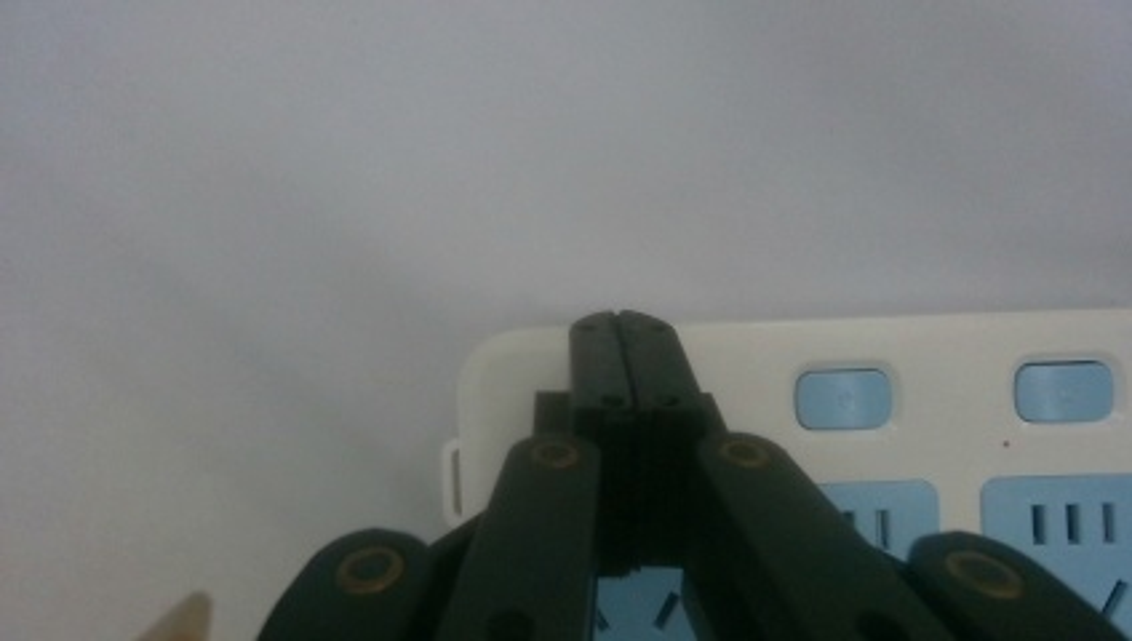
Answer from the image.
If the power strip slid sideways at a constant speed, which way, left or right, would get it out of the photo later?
left
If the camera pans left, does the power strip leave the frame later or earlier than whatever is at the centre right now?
earlier
